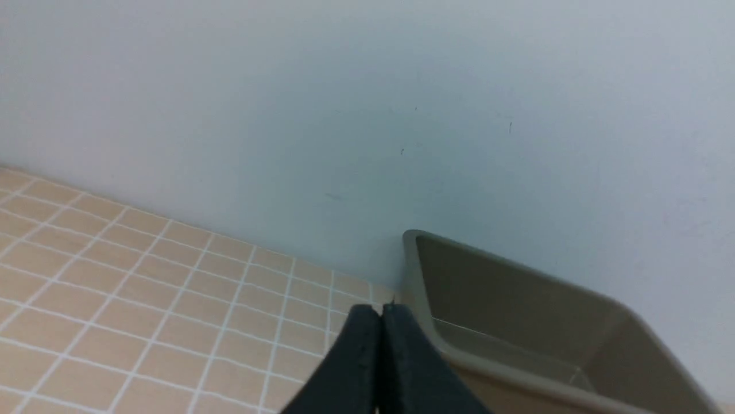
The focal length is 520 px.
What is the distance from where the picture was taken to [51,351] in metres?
0.363

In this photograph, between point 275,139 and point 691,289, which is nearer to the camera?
point 275,139

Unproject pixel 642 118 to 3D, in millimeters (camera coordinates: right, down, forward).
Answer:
(292, -102, 559)

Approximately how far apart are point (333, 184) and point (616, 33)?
328mm

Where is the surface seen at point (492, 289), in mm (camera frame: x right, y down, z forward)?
(140, 87, 595)

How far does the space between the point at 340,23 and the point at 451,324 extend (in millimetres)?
350

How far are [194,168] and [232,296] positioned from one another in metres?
0.156

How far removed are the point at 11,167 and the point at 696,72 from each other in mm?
729

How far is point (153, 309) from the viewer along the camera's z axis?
1.450 feet

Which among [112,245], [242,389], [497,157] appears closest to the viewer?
[242,389]

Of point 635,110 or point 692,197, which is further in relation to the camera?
point 692,197

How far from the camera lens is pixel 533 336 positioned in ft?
2.023

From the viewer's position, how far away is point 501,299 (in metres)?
0.600

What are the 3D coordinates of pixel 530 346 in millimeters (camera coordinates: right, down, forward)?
(191, 158, 620)

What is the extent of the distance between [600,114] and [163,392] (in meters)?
0.493

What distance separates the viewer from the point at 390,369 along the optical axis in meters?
0.090

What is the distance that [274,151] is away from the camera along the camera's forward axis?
1.843 feet

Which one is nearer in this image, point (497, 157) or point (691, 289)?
point (497, 157)

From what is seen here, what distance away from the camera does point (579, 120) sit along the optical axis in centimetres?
55.8

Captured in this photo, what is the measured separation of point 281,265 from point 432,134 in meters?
0.222

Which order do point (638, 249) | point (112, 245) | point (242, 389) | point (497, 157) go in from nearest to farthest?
1. point (242, 389)
2. point (112, 245)
3. point (497, 157)
4. point (638, 249)

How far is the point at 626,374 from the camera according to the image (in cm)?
56.5

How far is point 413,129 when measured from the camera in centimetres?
55.6
